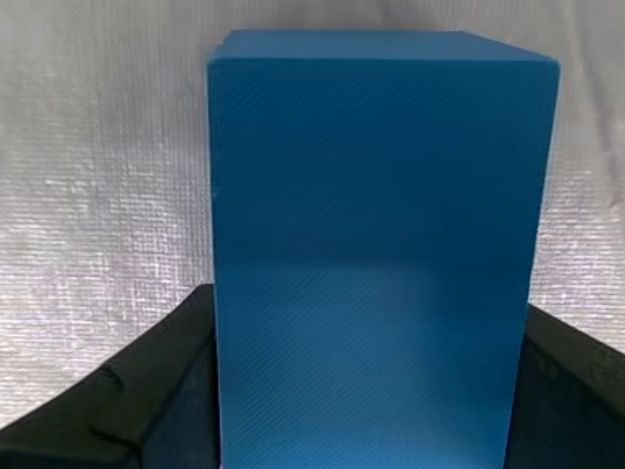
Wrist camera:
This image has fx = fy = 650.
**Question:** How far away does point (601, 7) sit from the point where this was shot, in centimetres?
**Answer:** 11.4 cm

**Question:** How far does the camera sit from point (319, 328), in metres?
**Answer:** 0.084 m

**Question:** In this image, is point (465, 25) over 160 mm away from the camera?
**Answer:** no

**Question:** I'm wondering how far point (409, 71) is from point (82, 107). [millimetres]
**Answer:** 68 mm

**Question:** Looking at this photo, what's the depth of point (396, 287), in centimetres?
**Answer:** 8.2 cm

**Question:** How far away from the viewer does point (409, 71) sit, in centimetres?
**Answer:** 7.2 cm

